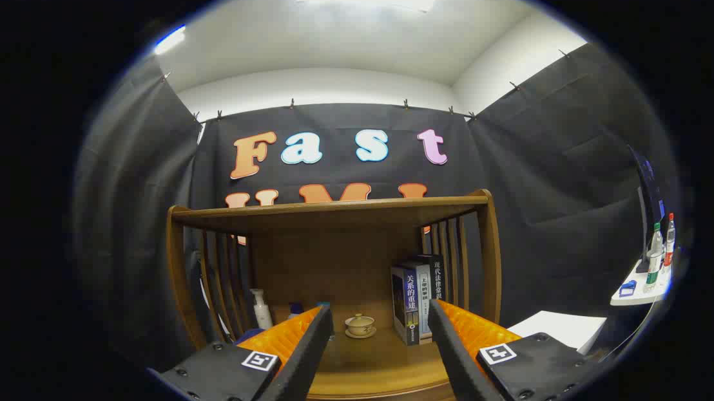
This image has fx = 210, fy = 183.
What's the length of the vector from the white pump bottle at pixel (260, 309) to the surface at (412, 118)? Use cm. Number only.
145.2
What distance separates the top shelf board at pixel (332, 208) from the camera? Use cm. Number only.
30.2
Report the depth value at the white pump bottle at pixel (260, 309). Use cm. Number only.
48.6
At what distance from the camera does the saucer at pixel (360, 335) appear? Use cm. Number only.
48.1
